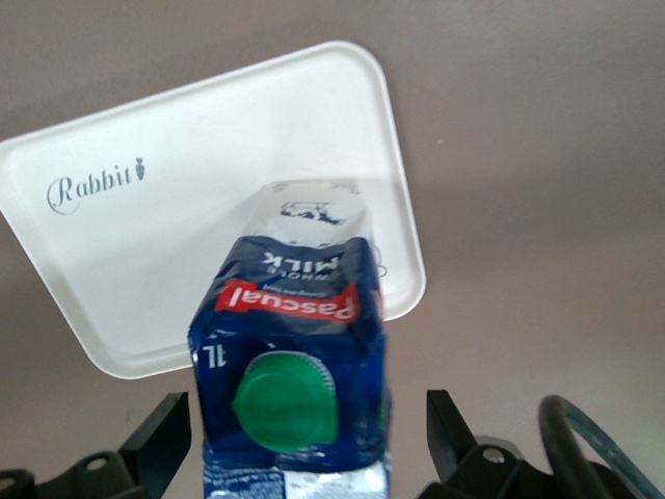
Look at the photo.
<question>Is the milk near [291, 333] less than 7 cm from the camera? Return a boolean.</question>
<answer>false</answer>
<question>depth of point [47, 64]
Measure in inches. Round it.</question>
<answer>11 in</answer>
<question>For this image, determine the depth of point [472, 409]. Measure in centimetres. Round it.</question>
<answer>40 cm</answer>
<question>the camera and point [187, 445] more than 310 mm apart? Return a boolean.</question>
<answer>false</answer>
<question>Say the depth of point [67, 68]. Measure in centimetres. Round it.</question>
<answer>28 cm</answer>
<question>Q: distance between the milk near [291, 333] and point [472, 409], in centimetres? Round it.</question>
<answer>32 cm</answer>
